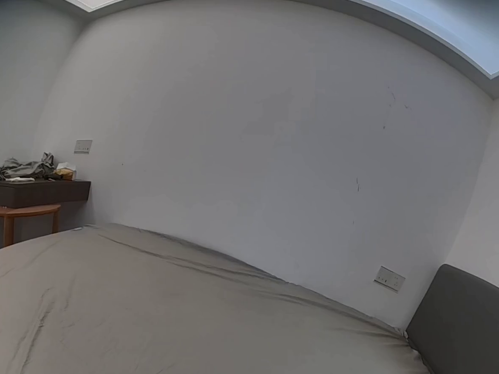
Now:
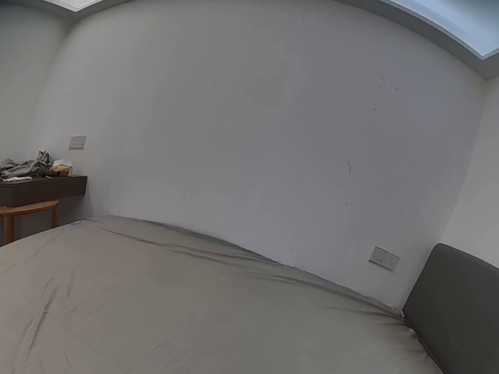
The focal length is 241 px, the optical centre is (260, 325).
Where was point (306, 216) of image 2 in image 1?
[313, 234]
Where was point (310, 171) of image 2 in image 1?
[318, 188]
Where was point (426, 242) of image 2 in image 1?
[431, 263]
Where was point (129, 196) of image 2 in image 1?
[133, 204]
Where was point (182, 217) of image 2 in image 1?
[187, 230]
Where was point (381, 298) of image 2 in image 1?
[386, 319]
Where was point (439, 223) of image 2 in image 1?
[444, 244]
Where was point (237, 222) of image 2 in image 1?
[242, 237]
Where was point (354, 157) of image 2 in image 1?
[363, 175]
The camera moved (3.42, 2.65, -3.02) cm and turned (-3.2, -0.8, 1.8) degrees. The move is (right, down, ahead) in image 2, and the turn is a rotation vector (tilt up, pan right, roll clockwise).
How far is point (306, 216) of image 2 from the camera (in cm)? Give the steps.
Match in image 1: (313, 234)
Lens distortion: too large to triangulate
Depth by eye ≈ 121.1 cm
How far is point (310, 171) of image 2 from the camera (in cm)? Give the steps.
Match in image 1: (318, 188)
Lens distortion: too large to triangulate
Depth by eye ≈ 109.0 cm
